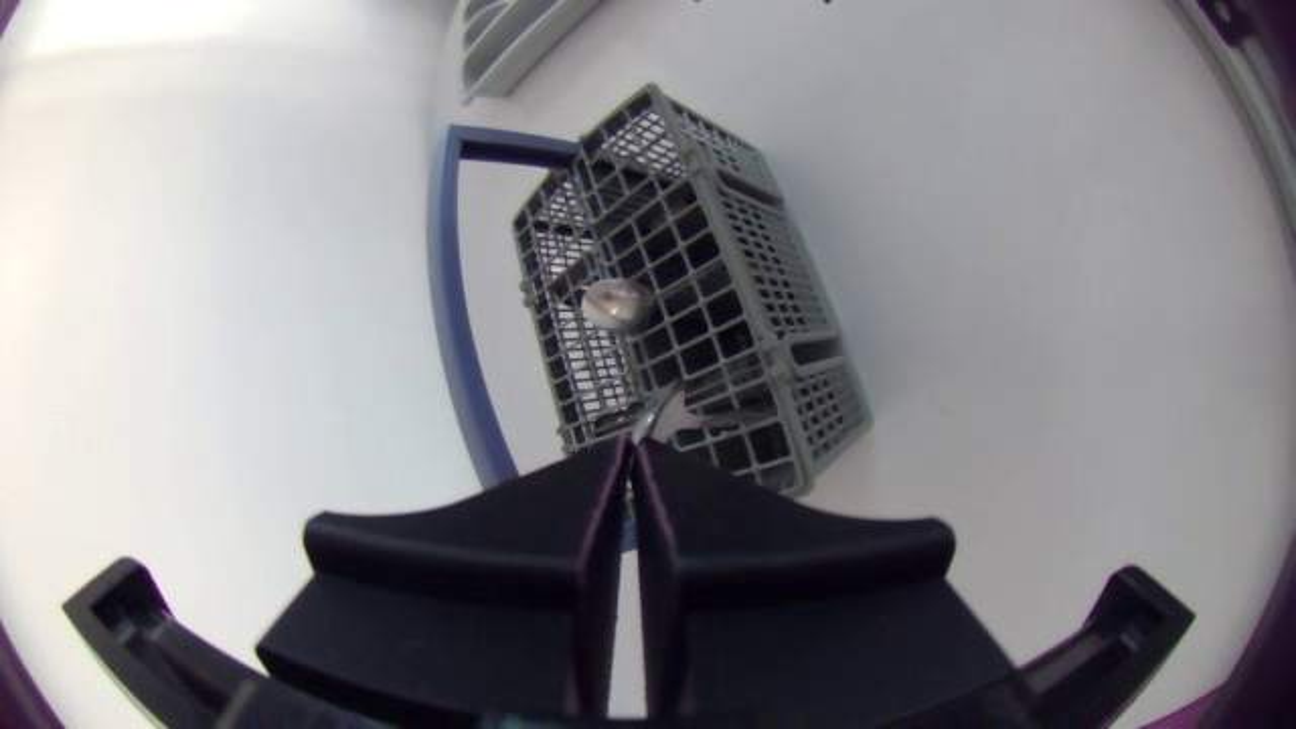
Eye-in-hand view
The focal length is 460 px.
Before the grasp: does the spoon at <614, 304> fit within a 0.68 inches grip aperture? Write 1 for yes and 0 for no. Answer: 0
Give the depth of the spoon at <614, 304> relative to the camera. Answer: around 213 millimeters
